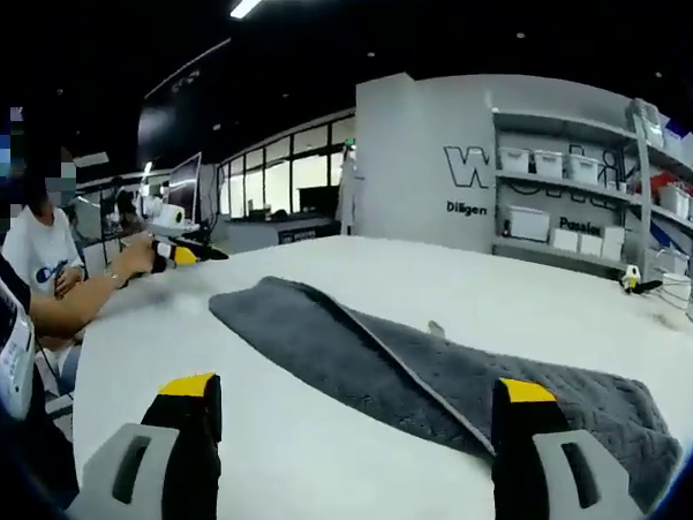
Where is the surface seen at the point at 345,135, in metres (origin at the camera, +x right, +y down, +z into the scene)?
(-0.026, -2.102, 3.742)

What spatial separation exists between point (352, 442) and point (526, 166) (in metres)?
2.290

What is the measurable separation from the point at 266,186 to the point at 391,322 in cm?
555.5

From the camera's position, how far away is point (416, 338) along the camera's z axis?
0.299m

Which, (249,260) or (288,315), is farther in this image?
(249,260)

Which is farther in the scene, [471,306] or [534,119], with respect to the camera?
[534,119]

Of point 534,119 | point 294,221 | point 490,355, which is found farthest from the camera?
point 294,221

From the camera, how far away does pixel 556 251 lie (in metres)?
1.427

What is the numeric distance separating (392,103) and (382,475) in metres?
3.230

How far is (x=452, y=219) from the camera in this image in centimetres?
250.9

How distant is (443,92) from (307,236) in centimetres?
236.0

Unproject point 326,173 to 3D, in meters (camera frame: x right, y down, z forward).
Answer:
(-0.347, -1.528, 4.119)

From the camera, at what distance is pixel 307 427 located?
0.174 m

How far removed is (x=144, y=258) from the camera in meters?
0.373

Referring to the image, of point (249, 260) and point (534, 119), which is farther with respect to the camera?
point (534, 119)

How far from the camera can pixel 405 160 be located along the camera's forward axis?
8.714 ft

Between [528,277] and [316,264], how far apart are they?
2.140 ft

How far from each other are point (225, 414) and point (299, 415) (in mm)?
73

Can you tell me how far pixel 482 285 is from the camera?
0.528 m

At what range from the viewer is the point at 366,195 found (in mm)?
2975

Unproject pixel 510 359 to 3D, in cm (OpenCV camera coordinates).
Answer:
(20.7, 12.4, 24.0)

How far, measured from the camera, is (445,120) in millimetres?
2280

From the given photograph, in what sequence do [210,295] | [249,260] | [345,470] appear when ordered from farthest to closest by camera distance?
[249,260] > [210,295] > [345,470]
